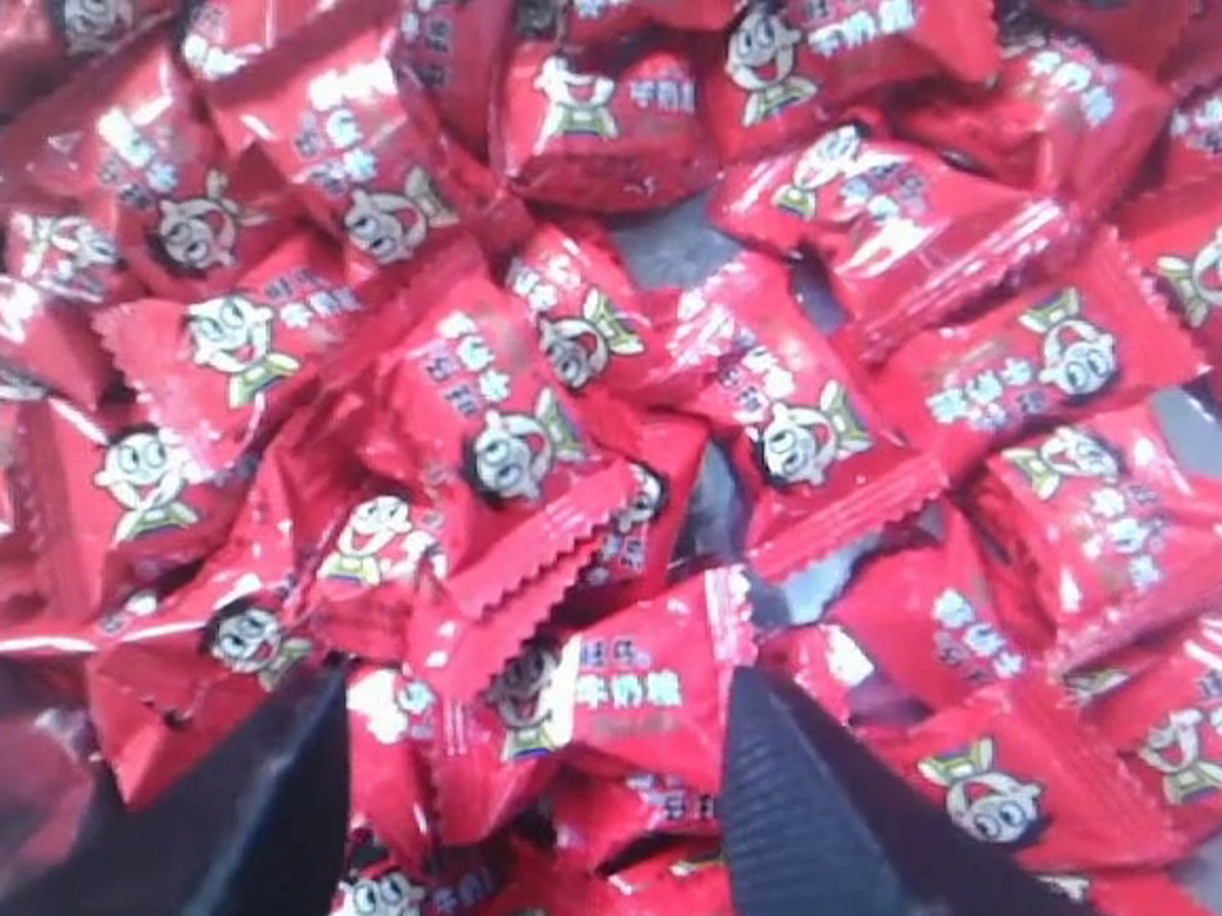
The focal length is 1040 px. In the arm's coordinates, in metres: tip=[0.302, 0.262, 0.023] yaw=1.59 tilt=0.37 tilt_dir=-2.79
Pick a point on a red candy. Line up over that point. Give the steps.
Red candy: at (596, 142)
Spot straight below the gripper: (549, 713)
Gap right in the image ~ 0.003 m
Gap up in the image ~ 0.075 m
Image right, in the arm's axes = (cos(yaw), sin(yaw)) = (cos(1.59), sin(1.59)) = (-0.019, 1.000)
Image up, in the arm's axes = (-sin(yaw), cos(yaw)) = (-1.000, -0.019)
Move = gap right * image right + gap up * image up = 0.003 * (-0.019, 1.000) + 0.075 * (-1.000, -0.019) = (-0.075, 0.002) m
Goal = tip + move = (0.302, 0.262) + (-0.075, 0.002) = (0.227, 0.264) m
Length of the move = sqrt((-0.075)**2 + 0.002**2) = 0.075 m
Lined up already (within 0.02 m)? 0.075 >= 0.02, so no
